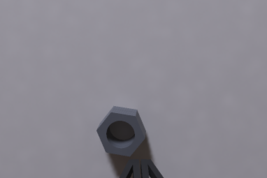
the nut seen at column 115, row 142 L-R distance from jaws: Left 0.9cm.
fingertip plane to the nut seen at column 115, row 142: 0.6cm.
